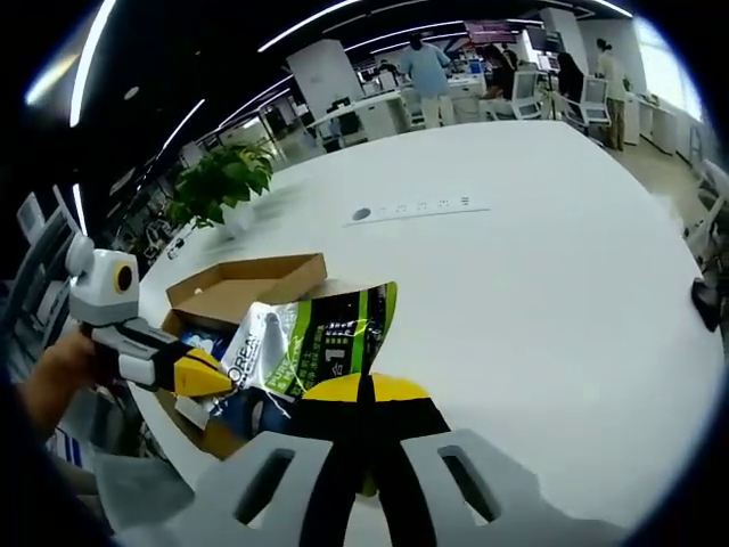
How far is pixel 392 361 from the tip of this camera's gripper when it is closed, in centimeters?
13.1

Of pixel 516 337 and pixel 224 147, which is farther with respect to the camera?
pixel 224 147

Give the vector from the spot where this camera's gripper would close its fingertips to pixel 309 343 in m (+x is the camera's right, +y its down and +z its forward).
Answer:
(-0.051, -0.003, 0.032)

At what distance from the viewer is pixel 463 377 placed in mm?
207

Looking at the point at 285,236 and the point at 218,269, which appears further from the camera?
the point at 285,236

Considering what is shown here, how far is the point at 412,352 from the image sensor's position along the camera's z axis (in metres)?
0.248

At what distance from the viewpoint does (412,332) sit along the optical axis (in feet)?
0.873

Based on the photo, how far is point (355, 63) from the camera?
14.098 feet

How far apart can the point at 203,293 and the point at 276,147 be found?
5.427m

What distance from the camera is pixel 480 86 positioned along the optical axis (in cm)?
186.0

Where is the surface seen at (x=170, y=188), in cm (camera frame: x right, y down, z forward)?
(-504.8, -208.9, 440.9)

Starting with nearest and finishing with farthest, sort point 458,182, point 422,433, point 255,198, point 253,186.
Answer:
point 422,433 < point 458,182 < point 253,186 < point 255,198

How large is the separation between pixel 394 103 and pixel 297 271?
317.5 centimetres

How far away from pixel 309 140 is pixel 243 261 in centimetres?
481.7

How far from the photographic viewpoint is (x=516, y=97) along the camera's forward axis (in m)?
1.429

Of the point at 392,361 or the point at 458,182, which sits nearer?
the point at 392,361

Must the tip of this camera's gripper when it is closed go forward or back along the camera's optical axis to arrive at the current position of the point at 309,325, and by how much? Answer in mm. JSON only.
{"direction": "forward", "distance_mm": 41}

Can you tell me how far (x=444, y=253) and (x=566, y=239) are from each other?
19.6 centimetres

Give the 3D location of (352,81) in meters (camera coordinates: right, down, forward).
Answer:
(-0.300, -4.254, 4.212)

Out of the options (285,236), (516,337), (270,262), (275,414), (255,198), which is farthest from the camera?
(255,198)

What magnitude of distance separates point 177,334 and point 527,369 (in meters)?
0.562

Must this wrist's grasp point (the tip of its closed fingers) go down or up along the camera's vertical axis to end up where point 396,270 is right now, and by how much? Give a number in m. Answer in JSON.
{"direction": "up", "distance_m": 0.054}

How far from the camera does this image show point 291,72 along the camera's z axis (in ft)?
13.224

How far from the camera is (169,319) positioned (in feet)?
1.126

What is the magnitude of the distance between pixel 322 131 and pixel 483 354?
485.8 cm

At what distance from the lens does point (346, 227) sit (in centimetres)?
47.5

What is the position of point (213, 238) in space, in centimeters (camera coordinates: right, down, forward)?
(-61.0, -12.3, 82.0)
